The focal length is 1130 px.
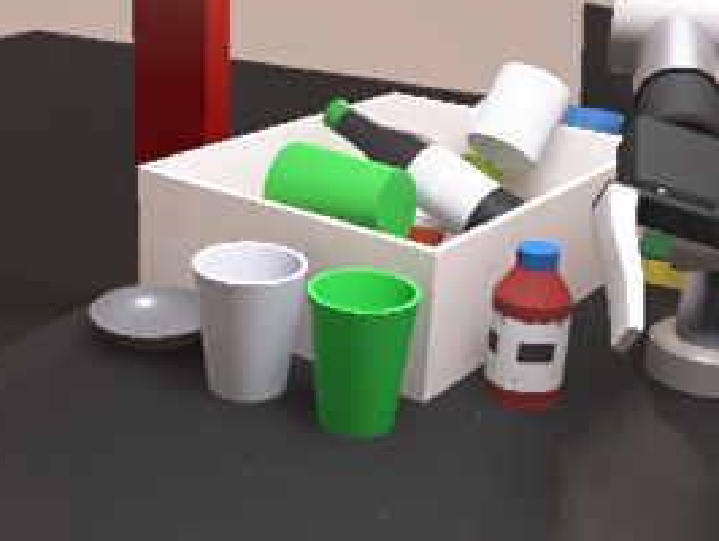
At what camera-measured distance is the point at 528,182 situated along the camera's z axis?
1.204 meters

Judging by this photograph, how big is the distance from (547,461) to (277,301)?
0.215 metres

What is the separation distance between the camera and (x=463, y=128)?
123.1 centimetres

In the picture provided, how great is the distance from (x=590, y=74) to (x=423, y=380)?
71.1cm

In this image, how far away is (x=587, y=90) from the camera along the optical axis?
1.449m

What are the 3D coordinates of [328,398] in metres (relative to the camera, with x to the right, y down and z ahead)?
(-0.022, 0.090, 0.795)

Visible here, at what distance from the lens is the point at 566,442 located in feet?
2.675

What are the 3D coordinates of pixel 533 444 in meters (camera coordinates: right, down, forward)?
(0.120, 0.122, 0.809)

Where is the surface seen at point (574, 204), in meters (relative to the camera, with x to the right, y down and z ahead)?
(0.182, -0.057, 0.991)

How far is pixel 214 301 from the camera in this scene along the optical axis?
80.4 centimetres

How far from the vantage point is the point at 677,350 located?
0.890m

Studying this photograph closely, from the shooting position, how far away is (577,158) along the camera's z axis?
45.88 inches

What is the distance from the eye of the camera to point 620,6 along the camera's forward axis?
72.4 cm

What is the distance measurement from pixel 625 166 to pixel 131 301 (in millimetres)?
468

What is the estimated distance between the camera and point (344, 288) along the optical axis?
0.823 m
